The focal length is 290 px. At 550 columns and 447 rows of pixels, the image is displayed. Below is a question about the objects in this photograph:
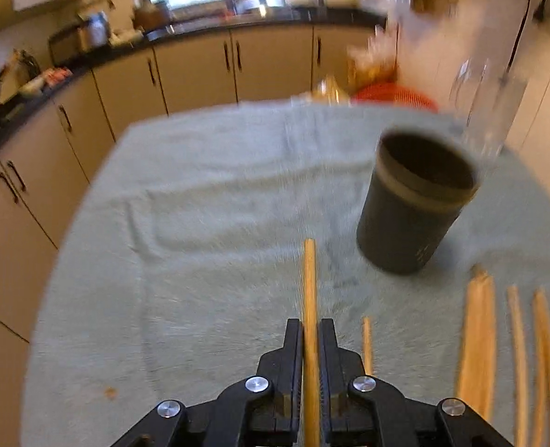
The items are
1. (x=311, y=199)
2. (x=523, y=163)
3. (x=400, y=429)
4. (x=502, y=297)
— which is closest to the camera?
(x=400, y=429)

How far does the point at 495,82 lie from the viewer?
0.986 feet

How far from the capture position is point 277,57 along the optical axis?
3.848ft

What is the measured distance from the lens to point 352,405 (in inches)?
2.58

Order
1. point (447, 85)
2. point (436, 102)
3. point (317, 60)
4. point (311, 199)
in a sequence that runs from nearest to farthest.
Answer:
1. point (311, 199)
2. point (447, 85)
3. point (436, 102)
4. point (317, 60)

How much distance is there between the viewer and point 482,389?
14.2 cm

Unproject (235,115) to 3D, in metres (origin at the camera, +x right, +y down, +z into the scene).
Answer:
(-0.066, -0.175, 0.440)

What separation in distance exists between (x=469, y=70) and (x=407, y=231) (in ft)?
1.155

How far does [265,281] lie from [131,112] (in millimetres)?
1450

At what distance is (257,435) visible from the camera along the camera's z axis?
0.059 m

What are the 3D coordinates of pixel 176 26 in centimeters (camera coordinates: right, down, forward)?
(-58.9, -112.0, 127.2)

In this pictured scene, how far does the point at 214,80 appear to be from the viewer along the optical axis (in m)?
1.234

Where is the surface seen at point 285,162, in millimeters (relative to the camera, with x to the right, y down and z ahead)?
(12, -73, 338)

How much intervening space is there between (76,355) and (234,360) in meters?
0.145

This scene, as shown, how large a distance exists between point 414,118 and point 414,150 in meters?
0.292

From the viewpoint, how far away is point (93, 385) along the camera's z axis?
16.5 cm

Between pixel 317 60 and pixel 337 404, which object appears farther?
pixel 317 60

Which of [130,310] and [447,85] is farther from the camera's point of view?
[447,85]

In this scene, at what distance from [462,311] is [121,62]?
5.035 feet

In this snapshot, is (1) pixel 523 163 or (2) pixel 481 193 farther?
(1) pixel 523 163

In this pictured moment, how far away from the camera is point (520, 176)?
12.91 inches

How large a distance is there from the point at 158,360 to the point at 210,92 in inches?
52.93

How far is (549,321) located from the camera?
16.8cm
